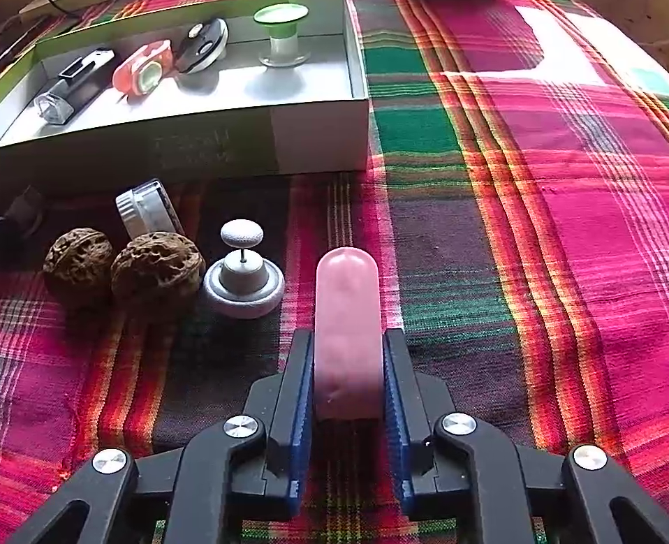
(1) Verify: the point at (354, 439) has smaller depth from the camera than the point at (79, 6). Return a boolean.
Solution: True
(2) Pick the nearer of the point at (667, 96) and the point at (339, 346). Tell me briefly.
Solution: The point at (339, 346), I think.
(3) Which has the larger distance to the camera, the point at (26, 133) or the point at (640, 478)? Tell me briefly.
Solution: Probably the point at (26, 133).
(4) Say the depth of the point at (556, 14). Measure in inches. Tell me briefly.
Solution: 12.3in.
